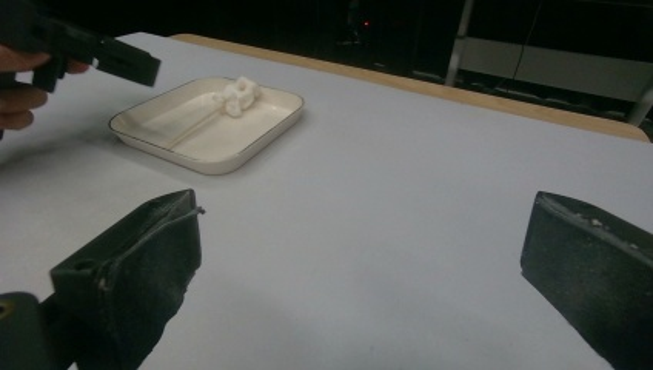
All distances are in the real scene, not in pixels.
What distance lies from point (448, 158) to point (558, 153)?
10.6 centimetres

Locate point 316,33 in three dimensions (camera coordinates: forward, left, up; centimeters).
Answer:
(155.5, 4.4, 70.5)

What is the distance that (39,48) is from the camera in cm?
23.5

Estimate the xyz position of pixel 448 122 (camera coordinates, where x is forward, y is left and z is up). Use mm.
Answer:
(360, -132, 67)

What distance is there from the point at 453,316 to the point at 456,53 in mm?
1659

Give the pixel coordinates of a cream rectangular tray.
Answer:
[202,156]

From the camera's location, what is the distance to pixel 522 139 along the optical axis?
332 mm

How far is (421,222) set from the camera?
0.238 m

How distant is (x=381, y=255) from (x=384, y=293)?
0.093 ft

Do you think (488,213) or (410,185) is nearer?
(488,213)

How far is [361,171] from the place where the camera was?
11.25 inches

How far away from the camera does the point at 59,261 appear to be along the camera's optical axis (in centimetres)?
20.6

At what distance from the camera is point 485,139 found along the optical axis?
33.1 centimetres

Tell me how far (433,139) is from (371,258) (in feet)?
0.549

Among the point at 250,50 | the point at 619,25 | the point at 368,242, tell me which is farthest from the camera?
the point at 619,25

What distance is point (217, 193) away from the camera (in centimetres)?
26.2

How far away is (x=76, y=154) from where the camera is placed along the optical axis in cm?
30.1

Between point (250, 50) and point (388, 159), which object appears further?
point (250, 50)
